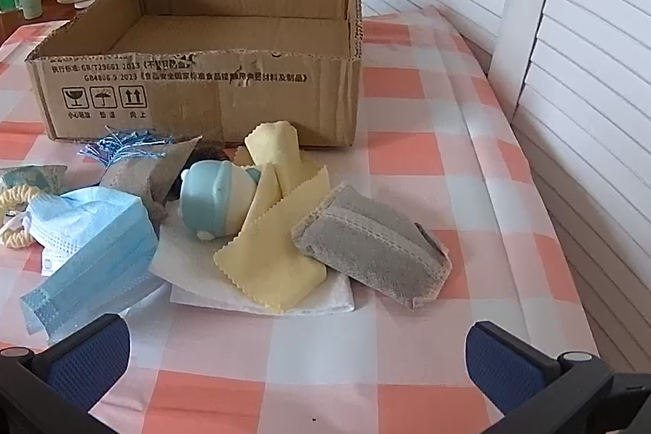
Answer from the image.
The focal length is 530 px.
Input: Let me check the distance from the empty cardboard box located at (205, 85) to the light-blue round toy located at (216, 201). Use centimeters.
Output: 10.3 cm
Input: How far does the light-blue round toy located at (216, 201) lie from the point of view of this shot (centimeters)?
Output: 29.2 cm
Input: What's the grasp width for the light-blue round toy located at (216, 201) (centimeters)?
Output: 4.0 cm
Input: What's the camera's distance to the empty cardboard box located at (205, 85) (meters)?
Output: 0.354 m
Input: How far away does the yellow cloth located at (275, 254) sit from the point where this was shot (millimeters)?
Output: 294 mm
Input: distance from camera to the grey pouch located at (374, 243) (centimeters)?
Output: 29.2 cm
